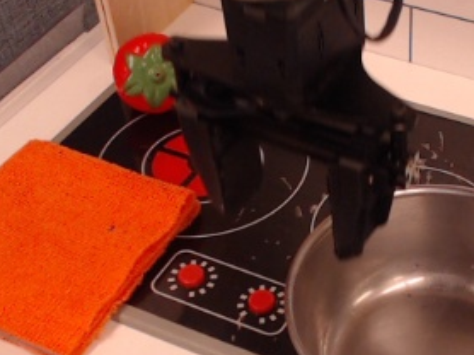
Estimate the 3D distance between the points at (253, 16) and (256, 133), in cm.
5.7
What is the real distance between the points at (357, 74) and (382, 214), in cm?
5.9
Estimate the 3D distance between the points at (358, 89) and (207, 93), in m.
0.060
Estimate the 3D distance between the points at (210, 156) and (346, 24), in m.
0.072
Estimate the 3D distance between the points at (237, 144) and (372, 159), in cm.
7.1
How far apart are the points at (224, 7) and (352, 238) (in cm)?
9.3
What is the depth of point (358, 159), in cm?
35.0
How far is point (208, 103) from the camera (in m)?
0.379
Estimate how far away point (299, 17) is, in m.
0.328
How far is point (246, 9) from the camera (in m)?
0.331
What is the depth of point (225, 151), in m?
0.393
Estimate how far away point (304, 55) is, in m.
0.339
